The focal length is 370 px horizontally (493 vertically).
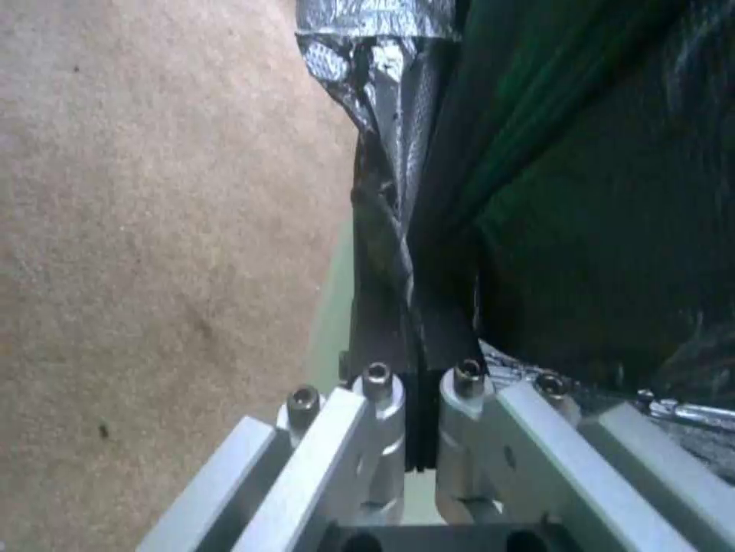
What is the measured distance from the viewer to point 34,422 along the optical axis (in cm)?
26.9

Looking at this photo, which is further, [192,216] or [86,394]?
[192,216]

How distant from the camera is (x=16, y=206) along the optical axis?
31.5cm

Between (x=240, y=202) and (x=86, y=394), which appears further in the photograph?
(x=240, y=202)

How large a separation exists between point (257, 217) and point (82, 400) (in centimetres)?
26.5

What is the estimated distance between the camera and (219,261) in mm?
434

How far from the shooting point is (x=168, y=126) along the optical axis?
0.470 meters

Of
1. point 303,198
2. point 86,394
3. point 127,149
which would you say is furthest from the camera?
point 303,198

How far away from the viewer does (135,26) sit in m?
0.506

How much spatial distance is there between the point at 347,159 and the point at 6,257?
1.839 ft

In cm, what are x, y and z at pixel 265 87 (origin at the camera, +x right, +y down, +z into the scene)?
(-18.8, -25.5, 66.9)

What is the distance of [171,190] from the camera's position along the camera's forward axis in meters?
0.430

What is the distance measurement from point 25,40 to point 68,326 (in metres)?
0.249

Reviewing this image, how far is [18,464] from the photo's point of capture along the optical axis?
0.255 m

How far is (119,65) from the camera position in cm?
45.4

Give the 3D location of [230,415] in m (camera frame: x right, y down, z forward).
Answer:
(-0.139, 0.104, 0.371)

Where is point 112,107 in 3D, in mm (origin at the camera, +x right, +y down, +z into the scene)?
(-294, -145, 422)

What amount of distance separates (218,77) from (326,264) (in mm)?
285

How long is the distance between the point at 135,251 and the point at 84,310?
0.068 meters

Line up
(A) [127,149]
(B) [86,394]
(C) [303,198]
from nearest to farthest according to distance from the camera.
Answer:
(B) [86,394] < (A) [127,149] < (C) [303,198]

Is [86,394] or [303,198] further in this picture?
[303,198]

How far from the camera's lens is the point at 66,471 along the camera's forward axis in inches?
10.63

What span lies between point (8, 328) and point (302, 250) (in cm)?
32.3
